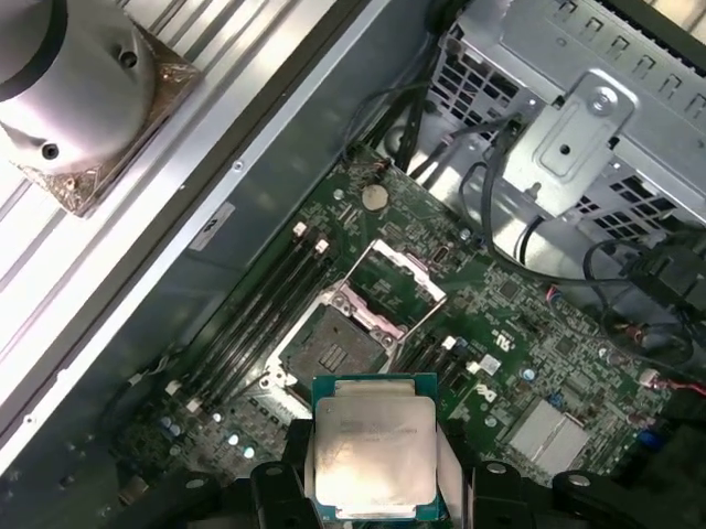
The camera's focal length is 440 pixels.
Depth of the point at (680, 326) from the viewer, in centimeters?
30.3
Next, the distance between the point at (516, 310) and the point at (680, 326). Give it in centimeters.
10.9
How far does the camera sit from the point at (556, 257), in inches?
13.5
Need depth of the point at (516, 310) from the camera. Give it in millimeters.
328
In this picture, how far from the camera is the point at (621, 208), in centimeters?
29.7
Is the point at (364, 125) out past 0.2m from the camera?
Yes
